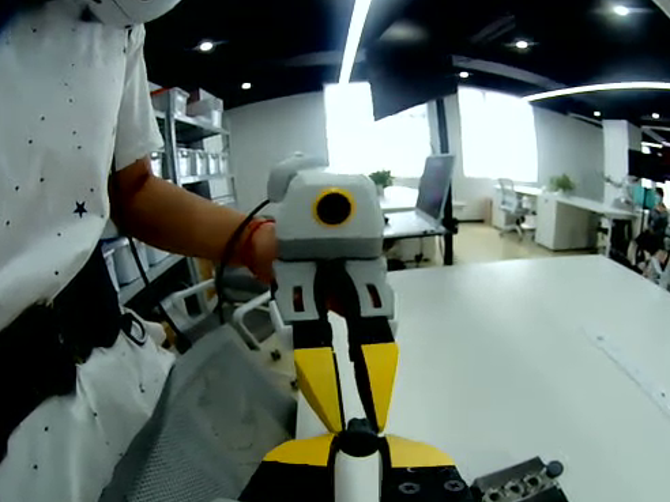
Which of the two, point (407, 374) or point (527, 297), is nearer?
point (407, 374)

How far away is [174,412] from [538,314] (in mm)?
693

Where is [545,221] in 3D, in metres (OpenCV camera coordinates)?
(2.933, -0.553, 3.298)

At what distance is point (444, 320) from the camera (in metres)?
0.558

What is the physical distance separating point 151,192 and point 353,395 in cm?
40.2

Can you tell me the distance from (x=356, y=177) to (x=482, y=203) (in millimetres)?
5229

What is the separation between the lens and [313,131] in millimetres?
4370

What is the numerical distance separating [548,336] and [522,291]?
0.217 meters

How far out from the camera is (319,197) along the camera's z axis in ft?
0.633

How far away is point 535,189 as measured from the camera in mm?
4009

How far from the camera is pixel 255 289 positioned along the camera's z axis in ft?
4.596

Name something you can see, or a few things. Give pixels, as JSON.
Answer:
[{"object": "white short-sleeved shirt", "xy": [25, 155]}]

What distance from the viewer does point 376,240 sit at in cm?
21.0

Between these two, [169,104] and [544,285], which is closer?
[544,285]

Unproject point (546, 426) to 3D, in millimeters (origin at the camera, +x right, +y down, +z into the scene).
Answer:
(285, 222, 254)

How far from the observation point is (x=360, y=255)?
0.716ft

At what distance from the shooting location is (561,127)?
13.528ft

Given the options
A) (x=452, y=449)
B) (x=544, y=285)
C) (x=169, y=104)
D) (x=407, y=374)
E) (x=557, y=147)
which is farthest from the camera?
(x=557, y=147)
